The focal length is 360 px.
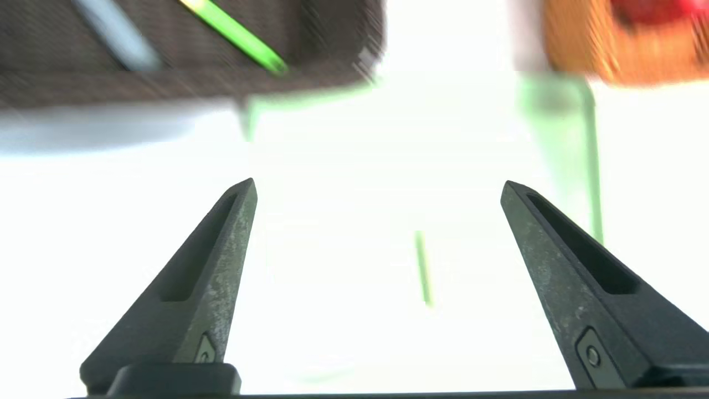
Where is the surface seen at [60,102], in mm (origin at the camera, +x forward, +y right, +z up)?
(184, -152, 52)

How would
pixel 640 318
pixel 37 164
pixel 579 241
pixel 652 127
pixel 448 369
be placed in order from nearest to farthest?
pixel 640 318
pixel 579 241
pixel 37 164
pixel 448 369
pixel 652 127

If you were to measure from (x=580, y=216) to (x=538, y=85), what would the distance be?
0.524ft

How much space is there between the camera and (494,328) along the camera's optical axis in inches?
15.04

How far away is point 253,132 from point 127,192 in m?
0.110

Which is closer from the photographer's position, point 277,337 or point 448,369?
point 277,337

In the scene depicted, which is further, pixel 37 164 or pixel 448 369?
pixel 448 369

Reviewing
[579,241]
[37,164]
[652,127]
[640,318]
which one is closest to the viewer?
[640,318]

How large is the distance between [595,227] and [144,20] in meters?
0.504

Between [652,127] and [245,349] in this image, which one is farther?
[652,127]

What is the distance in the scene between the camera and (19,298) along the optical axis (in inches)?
10.36

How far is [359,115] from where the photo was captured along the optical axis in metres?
0.335

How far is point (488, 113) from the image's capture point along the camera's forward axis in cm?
37.7

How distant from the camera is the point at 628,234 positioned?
439 mm

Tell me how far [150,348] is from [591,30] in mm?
391

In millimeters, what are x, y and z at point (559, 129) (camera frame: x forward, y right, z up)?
(405, 235, 82)

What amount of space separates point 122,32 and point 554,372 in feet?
1.761

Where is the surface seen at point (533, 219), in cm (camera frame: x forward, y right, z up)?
(10.3, 5.2, -0.5)

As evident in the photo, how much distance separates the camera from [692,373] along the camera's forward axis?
2.37 inches

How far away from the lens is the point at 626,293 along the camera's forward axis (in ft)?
0.253

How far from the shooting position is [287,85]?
223 millimetres

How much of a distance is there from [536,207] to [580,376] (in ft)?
0.156

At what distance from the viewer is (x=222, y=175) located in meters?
0.304
